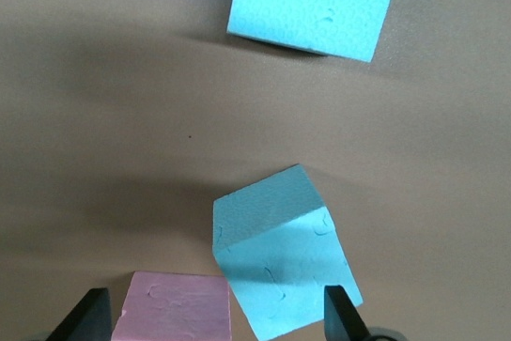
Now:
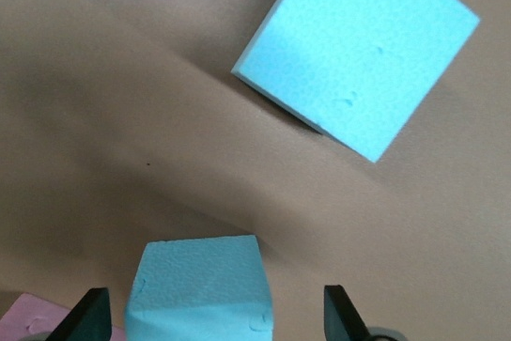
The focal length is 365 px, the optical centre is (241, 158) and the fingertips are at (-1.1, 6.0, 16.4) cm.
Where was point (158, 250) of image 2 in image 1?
[224, 203]
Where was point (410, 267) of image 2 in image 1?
[450, 144]
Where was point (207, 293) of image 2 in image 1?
[273, 219]
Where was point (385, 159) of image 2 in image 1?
[392, 55]
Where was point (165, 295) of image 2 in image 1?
[240, 231]
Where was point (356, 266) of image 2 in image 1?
[399, 160]
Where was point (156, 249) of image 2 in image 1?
[222, 203]
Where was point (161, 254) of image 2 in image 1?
[227, 205]
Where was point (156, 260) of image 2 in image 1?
[225, 210]
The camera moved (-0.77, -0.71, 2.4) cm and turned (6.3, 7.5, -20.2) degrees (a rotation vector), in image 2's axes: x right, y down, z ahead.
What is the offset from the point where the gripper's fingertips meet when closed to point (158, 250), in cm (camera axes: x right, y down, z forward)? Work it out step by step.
Match in image 1: (224, 203)
Lens distortion: small
Without the rotation = (224, 203) rotated by (-6.3, -7.5, 20.2) degrees = (153, 227)
Parallax in y = 227 - 250 = -23 px
Pixels from centre = 227 - 158 = 69 px
Depth = (focal length × move down - pixels from centre × move ahead) / parallax = (365 × (-0.71) - 69 × 2.4) / (-23) = (-259.15 - 165.6) / (-23) = -424.75 / (-23) = 18.5 cm
Right of the camera = (x - centre x) × depth / focal length = (158 - 241) × 18.5 / 365 = -4.2 cm
Down from the camera = (y - centre y) × depth / focal length = (250 - 158) × 18.5 / 365 = 4.7 cm
From the fingertips = (right, down, depth) - fingertips = (-4.2, 4.7, 18.5) - (-1.1, 6.0, 16.4) = (-3.1, -1.3, 2.1) cm
Between the fingers? no
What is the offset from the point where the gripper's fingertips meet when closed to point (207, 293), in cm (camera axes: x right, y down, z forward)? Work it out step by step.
Match in image 1: (273, 219)
Lens distortion: small
Without the rotation = (273, 219) rotated by (-6.3, -7.5, 20.2) degrees = (195, 260)
Parallax in y = 260 - 293 = -33 px
Pixels from centre = 260 - 158 = 102 px
Depth = (focal length × move down - pixels from centre × move ahead) / parallax = (365 × (-0.71) - 102 × 2.4) / (-33) = (-259.15 - 244.8) / (-33) = -503.95 / (-33) = 15.3 cm
Right of the camera = (x - centre x) × depth / focal length = (207 - 241) × 15.3 / 365 = -1.4 cm
Down from the camera = (y - centre y) × depth / focal length = (293 - 158) × 15.3 / 365 = 5.7 cm
From the fingertips = (right, down, depth) - fingertips = (-1.4, 5.7, 15.3) - (-1.1, 6.0, 16.4) = (-0.3, -0.3, -1.1) cm
Between the fingers? yes
